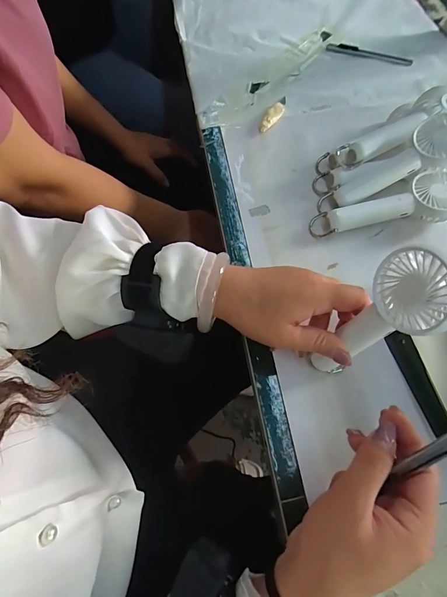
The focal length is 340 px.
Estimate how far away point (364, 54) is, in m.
0.509
